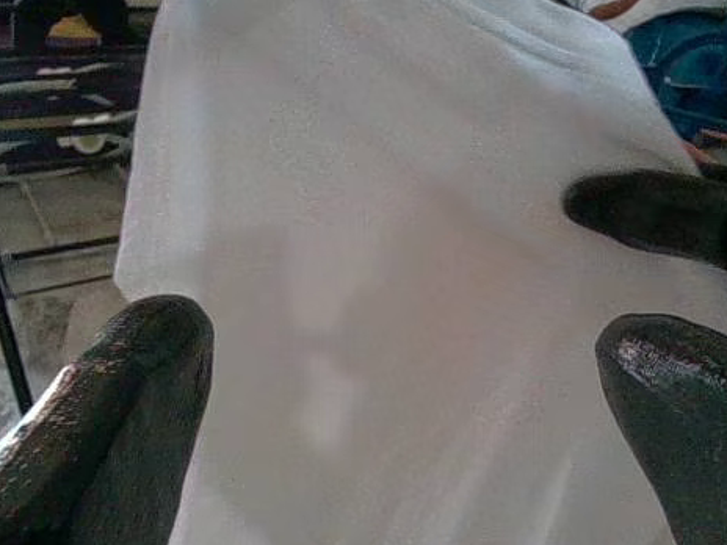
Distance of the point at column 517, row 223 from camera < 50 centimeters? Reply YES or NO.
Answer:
YES
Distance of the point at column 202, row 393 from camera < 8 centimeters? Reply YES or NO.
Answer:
NO
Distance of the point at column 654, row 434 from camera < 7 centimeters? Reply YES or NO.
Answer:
NO
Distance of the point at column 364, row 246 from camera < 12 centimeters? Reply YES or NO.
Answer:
NO
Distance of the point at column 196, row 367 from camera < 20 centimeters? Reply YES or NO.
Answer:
YES
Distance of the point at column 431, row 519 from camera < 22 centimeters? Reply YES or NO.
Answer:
NO
